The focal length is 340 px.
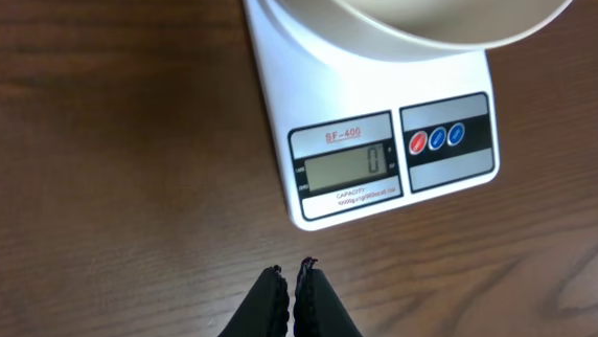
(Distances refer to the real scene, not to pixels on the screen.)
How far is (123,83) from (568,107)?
32.5cm

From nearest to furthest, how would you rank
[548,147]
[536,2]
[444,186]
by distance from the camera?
[536,2]
[444,186]
[548,147]

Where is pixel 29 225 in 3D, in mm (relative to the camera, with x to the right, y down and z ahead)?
(-145, 31, 179)

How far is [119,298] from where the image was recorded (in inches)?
7.41

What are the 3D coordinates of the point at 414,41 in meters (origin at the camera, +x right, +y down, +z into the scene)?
(0.042, -0.046, 0.123)

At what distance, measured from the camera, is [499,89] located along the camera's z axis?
0.256m

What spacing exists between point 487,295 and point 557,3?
0.194 metres

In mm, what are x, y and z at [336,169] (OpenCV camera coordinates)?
(22, 0, 203)

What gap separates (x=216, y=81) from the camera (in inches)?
8.12

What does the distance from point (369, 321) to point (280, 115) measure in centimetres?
14.6

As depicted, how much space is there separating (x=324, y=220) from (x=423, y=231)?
7.9 cm

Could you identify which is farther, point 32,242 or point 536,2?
point 32,242

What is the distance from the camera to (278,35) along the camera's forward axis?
0.625ft

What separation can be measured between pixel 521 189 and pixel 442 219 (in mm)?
72

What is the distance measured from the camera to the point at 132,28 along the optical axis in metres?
0.196

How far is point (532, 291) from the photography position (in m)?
0.255

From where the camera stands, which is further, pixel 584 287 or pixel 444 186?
pixel 584 287

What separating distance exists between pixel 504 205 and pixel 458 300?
0.078 meters

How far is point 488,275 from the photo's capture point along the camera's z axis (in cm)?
24.6

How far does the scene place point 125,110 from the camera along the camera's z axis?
19.3 cm

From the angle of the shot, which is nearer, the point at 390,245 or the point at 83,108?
the point at 83,108

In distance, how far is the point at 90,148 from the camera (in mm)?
188

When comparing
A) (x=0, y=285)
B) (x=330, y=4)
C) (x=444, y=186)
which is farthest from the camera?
(x=444, y=186)
